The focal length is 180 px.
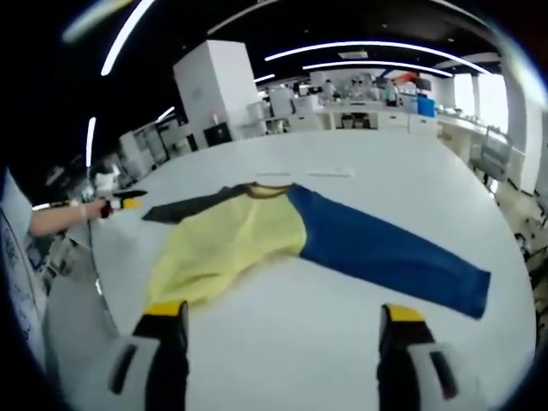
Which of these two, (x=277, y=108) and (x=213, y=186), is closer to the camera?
(x=213, y=186)

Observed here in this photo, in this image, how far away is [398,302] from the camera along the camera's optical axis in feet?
0.512

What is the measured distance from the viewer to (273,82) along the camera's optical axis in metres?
5.880

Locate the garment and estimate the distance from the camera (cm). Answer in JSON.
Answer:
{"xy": [256, 235], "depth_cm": 32.0}

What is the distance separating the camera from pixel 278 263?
0.262 meters

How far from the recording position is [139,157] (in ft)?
15.049

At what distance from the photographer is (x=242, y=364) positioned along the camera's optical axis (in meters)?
0.142

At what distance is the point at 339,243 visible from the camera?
261mm

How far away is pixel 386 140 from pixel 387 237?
620 millimetres

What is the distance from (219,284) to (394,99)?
6.327m

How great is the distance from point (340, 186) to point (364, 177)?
0.254ft

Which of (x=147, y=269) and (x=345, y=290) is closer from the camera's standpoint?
(x=345, y=290)

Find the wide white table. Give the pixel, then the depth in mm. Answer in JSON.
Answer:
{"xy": [342, 343], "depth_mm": 140}

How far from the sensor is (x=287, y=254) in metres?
0.271

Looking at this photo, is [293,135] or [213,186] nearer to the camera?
[213,186]

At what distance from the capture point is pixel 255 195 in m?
0.454

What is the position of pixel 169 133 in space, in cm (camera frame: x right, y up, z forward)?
(-357.3, 253.7, 510.2)

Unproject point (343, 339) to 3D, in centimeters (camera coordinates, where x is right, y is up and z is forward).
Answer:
(7.3, -14.1, 14.4)

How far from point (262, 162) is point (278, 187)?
26.0 centimetres
